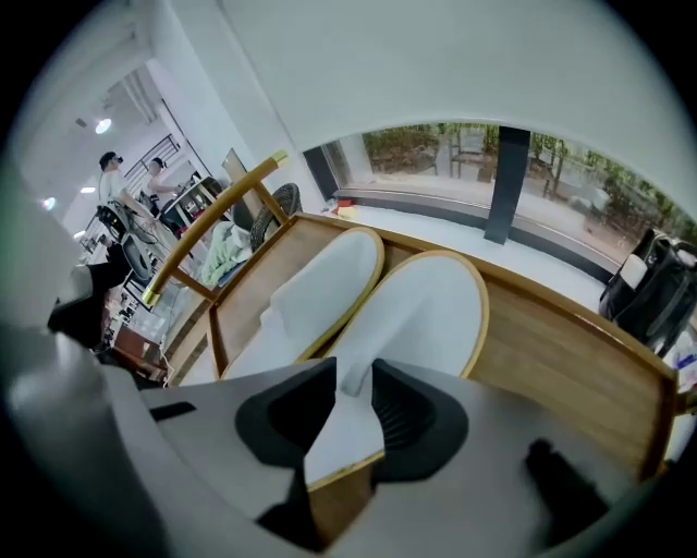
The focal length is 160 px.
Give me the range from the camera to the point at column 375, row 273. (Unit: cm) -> about 17.1 centimetres
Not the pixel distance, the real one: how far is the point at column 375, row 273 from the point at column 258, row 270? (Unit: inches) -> about 9.6 inches
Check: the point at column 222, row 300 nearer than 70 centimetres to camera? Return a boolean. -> true
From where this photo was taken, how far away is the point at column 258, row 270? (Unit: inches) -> about 11.8 inches
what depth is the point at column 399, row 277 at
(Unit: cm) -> about 14.7 centimetres
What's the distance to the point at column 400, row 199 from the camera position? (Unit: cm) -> about 69.7 centimetres
